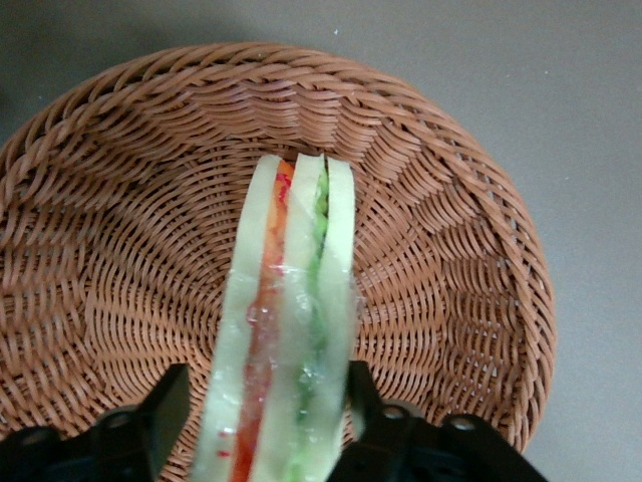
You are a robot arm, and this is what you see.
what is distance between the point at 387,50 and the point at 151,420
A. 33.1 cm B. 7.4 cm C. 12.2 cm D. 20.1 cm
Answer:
D
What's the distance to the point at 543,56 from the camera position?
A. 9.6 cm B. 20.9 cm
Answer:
B
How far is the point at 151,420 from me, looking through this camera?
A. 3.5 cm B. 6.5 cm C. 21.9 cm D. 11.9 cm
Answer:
D
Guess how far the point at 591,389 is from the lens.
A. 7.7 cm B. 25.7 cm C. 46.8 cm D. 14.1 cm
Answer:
B
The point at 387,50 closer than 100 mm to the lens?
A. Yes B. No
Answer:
B
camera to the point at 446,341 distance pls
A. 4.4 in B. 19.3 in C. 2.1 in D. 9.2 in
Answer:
D
